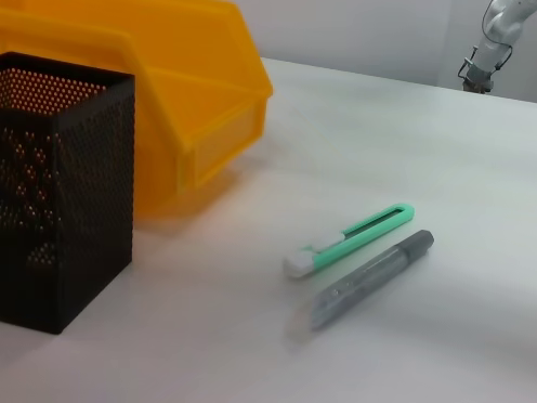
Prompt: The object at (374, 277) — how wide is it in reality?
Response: ~1.6cm.

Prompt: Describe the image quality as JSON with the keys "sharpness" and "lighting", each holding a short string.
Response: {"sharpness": "somewhat soft, with smeared detail", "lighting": "bright, with soft shadows"}

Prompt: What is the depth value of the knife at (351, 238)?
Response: ~40.2cm.

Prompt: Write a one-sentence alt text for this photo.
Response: A green and white cutter and a grey pen-like tool lie on a white table beside a black mesh holder and a yellow-orange plastic bin.

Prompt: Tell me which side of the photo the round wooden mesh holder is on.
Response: The mesh holder is on the left, but it's black and square-cornered rather than round and wooden.

